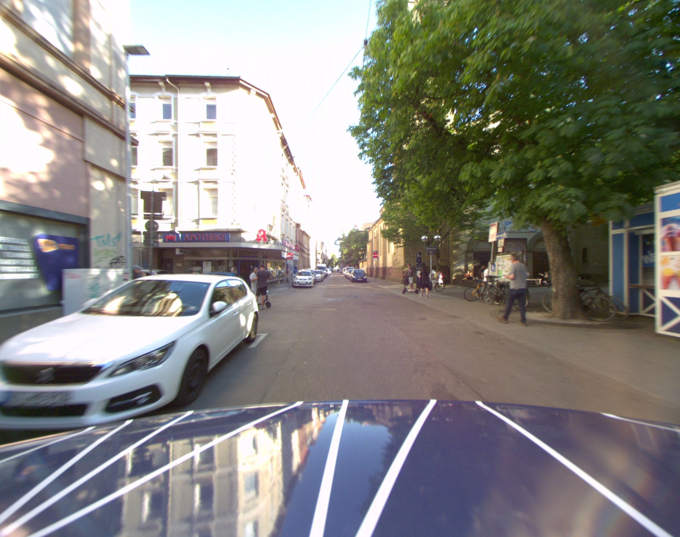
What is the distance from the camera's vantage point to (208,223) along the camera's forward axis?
1879cm

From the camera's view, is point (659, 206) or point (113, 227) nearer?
point (659, 206)

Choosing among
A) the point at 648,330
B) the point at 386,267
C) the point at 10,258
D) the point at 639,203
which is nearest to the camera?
the point at 10,258

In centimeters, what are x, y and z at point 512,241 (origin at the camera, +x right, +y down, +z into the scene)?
(1571, -242, 2304)

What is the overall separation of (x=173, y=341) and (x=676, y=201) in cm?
875

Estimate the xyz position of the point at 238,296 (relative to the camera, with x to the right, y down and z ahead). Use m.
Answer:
(-2.02, 0.56, 5.24)

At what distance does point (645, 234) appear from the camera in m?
6.77

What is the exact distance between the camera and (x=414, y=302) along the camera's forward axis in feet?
41.2

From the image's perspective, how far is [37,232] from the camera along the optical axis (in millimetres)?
5171

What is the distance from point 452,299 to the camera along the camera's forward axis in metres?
13.7

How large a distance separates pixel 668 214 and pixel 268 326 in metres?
9.47

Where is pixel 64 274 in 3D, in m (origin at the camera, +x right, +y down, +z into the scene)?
(-5.79, 0.14, 5.61)

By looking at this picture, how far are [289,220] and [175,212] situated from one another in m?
14.5

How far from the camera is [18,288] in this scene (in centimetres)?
488

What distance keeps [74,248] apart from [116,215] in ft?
4.62

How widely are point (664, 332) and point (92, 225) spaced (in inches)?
490

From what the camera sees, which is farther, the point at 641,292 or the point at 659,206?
the point at 641,292

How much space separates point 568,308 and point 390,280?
21.7 m

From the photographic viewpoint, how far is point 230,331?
170 inches

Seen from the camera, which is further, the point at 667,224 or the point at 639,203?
the point at 639,203

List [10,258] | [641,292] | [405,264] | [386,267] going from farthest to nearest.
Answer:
[386,267], [405,264], [641,292], [10,258]

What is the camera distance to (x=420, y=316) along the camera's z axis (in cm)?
895

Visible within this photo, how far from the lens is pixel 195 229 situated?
61.8 ft
